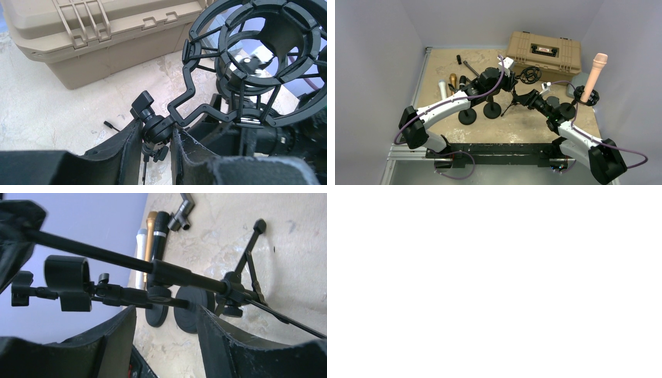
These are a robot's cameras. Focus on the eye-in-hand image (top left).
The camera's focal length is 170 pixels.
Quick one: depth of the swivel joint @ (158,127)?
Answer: Roughly 13.1 centimeters.
